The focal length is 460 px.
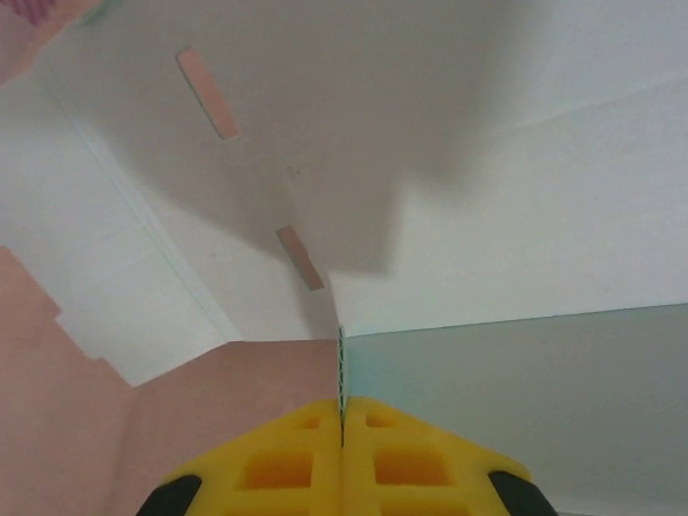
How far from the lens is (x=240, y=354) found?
0.607ft

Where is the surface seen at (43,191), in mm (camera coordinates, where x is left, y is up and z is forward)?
(82, 18, 124)

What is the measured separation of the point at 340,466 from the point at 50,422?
223 millimetres

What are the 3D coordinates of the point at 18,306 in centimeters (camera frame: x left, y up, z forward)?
(19.1, -2.9, 26.6)

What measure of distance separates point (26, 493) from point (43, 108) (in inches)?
7.96

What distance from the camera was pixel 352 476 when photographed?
0.063m

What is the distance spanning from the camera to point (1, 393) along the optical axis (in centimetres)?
25.1

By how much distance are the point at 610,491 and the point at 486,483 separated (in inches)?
3.21

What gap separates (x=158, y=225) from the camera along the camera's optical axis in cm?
13.6

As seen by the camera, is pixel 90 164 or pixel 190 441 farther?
pixel 190 441

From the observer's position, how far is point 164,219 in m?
0.134

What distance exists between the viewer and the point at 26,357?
25.0 centimetres

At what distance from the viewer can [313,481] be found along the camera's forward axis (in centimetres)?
6.2

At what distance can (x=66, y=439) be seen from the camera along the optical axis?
21.9 centimetres

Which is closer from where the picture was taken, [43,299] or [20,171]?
[20,171]

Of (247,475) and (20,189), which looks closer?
(247,475)

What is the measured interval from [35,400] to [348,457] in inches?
9.35

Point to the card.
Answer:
[533, 202]
